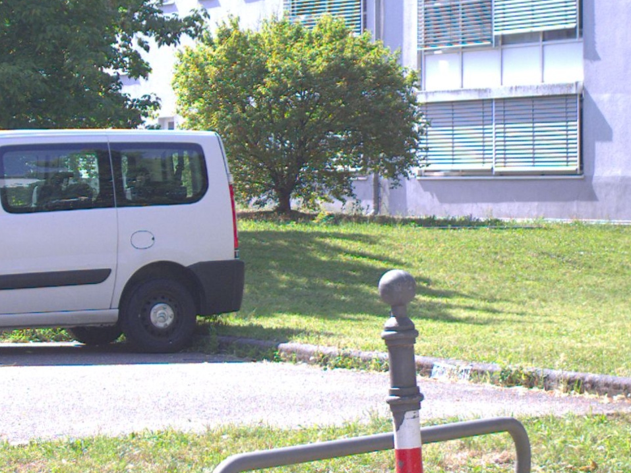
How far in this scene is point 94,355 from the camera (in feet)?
63.2

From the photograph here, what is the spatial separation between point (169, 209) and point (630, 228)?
15.1 m

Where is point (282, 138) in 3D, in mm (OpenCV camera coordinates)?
(-500, -1472, 34206)

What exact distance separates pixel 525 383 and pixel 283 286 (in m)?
9.49

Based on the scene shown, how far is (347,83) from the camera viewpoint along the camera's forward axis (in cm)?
3420

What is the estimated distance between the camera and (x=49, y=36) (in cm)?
2699

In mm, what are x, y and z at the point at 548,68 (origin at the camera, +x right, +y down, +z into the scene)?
(3778, -2707, 36919)

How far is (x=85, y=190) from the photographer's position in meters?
19.2

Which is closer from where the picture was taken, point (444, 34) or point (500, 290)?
point (500, 290)

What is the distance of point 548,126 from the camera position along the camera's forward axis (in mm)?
36724

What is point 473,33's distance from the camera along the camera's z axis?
38.6 meters

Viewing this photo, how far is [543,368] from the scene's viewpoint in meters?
15.3

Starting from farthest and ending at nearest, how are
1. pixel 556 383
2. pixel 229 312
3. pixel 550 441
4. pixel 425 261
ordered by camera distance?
pixel 425 261, pixel 229 312, pixel 556 383, pixel 550 441

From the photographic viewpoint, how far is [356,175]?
35567 mm

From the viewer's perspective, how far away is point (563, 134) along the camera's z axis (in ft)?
119

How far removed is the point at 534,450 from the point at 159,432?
102 inches

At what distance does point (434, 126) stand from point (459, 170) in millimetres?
4266

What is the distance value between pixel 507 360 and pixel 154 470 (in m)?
6.69

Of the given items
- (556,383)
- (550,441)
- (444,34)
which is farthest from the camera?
(444,34)

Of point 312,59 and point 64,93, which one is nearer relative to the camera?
point 64,93

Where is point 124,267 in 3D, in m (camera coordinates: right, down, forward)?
(-1.62, 0.26, 19.19)

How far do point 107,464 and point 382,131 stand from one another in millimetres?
24841

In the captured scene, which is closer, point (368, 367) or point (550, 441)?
point (550, 441)
